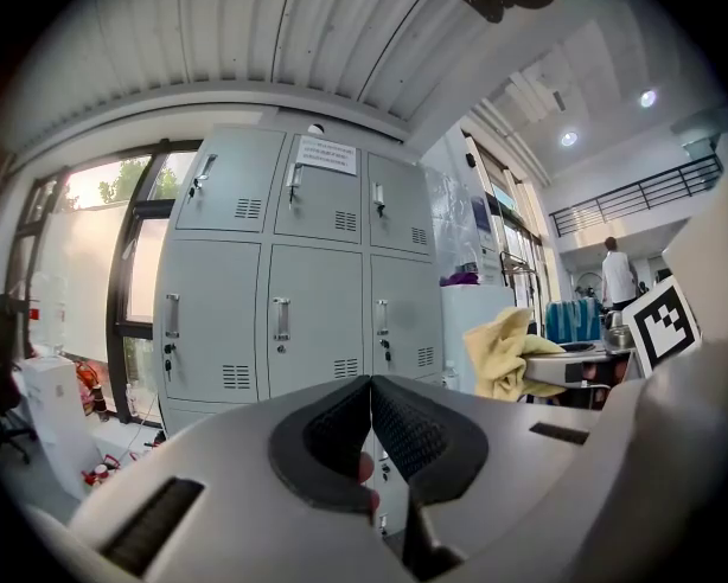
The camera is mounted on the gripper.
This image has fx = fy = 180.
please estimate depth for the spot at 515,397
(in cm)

14.9 cm

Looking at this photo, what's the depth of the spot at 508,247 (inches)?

95.9 in

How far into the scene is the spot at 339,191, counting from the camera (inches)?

21.4 in

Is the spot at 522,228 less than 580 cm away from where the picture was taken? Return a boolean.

true

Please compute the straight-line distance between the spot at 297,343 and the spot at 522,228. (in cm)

465.2 cm

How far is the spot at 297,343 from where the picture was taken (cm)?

44.0 cm

